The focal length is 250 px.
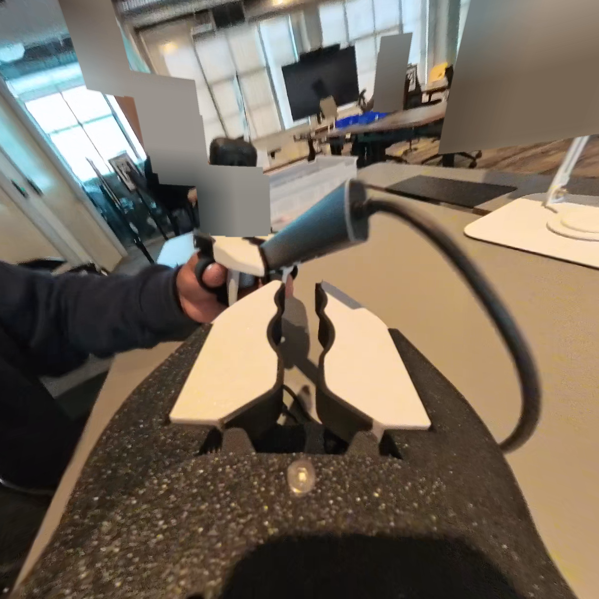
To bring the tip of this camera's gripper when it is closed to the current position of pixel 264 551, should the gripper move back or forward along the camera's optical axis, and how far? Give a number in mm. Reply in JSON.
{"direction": "back", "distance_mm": 104}

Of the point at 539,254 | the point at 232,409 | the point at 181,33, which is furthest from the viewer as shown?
the point at 181,33

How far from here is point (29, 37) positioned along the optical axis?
9.097ft

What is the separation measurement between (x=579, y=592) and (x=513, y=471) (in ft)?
0.150

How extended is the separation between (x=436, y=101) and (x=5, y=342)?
620.9 cm

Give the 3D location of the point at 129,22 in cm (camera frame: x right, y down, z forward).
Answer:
(-249.5, -406.3, 369.2)

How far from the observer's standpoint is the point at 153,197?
79.29 inches

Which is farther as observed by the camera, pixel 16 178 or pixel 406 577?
pixel 16 178

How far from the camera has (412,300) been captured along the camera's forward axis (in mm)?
281

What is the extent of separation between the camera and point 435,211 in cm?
44.6

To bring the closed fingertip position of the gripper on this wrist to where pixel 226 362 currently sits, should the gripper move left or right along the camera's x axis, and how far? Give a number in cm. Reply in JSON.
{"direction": "left", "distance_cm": 2.4}

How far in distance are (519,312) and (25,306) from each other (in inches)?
21.83

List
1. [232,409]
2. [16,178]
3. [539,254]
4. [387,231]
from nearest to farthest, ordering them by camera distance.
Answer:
[232,409] < [539,254] < [387,231] < [16,178]

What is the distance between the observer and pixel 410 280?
0.310m

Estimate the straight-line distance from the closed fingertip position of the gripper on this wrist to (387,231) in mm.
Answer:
343

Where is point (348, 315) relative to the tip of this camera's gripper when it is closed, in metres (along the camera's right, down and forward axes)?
(0.019, 0.015, -0.043)

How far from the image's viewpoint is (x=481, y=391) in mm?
185

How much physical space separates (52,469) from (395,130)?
2.785 meters

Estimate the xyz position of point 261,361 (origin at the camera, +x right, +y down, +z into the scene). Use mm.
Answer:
(-12, 20, 80)

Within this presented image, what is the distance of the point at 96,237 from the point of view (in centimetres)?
330.2

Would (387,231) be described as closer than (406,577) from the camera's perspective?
No

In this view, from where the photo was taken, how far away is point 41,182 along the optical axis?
2.737 m

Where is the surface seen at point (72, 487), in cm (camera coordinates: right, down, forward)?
(-19.2, 15.9, 21.3)

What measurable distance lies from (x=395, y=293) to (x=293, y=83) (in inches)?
216.55

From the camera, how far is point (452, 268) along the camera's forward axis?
30.8 cm

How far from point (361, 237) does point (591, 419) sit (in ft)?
0.644

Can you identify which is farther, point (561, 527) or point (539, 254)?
point (539, 254)
